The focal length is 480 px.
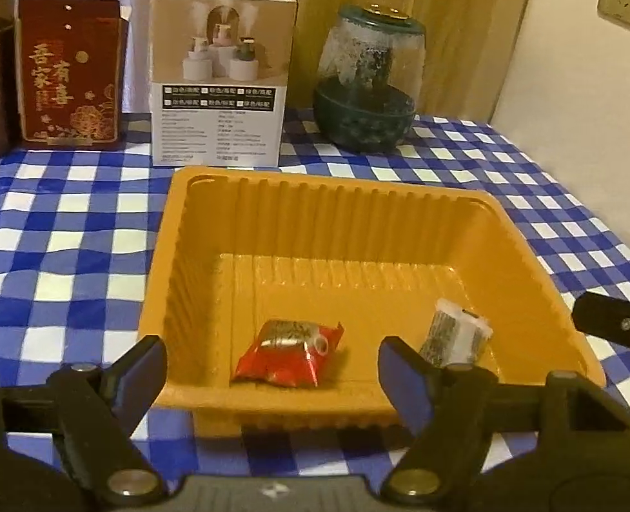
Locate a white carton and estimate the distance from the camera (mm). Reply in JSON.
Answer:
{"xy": [221, 68], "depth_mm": 421}

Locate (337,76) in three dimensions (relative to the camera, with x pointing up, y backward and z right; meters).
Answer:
(0.198, -0.507, 0.027)

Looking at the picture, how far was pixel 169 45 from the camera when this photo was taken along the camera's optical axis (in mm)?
394

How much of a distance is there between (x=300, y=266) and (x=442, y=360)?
14.1 cm

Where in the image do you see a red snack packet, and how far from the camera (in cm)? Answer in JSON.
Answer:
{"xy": [291, 352], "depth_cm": 28.1}

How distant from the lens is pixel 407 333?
352 millimetres

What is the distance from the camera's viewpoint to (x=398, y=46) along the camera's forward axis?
47.8 cm

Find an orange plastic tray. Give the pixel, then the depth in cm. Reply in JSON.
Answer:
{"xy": [333, 213], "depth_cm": 38.4}

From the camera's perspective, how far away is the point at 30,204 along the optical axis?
0.378 m

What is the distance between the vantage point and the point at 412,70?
50.5 cm

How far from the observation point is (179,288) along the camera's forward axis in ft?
0.907

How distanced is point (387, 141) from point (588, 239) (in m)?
0.275

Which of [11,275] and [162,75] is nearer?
[11,275]

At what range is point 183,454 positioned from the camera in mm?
245

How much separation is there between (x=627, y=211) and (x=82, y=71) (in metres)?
0.649

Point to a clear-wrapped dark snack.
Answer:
(455, 336)

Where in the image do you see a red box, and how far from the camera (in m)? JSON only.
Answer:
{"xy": [69, 75], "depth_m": 0.406}

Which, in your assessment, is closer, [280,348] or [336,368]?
[280,348]

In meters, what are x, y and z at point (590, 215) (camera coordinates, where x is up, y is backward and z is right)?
(0.048, -0.561, 0.366)

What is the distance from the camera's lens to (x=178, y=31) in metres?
0.387

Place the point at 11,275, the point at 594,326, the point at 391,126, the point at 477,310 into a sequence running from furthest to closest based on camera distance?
the point at 391,126 > the point at 477,310 > the point at 11,275 > the point at 594,326

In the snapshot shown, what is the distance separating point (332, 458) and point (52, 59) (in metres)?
0.426

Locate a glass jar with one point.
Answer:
[369, 78]
